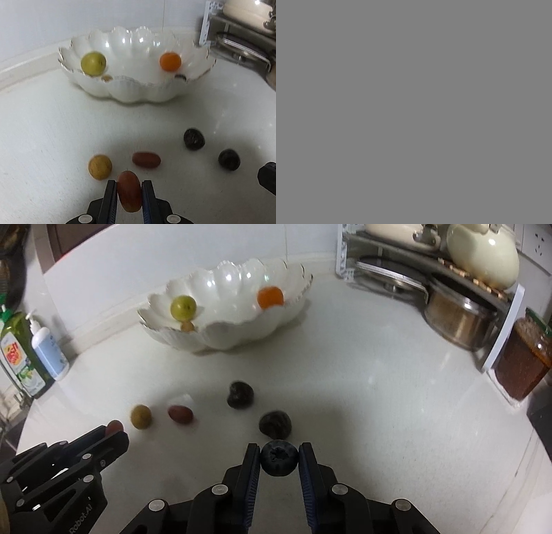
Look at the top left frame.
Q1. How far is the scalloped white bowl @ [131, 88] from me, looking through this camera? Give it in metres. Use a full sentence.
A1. The estimated depth of the scalloped white bowl @ [131, 88] from the camera is 0.222 m.

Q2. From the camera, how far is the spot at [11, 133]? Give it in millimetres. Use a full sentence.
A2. From the lens, the spot at [11, 133] is about 229 mm away.

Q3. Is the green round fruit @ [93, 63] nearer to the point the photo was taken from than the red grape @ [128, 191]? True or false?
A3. false

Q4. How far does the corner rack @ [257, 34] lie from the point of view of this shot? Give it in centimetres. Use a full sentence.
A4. The camera sees the corner rack @ [257, 34] at a depth of 35.2 cm.

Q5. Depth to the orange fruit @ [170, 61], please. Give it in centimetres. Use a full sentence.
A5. Relative to the camera, the orange fruit @ [170, 61] sits at a depth of 35.0 cm.

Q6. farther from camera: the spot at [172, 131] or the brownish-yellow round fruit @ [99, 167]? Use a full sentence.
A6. Of the pair the spot at [172, 131] and the brownish-yellow round fruit @ [99, 167], the one farther out is the spot at [172, 131].

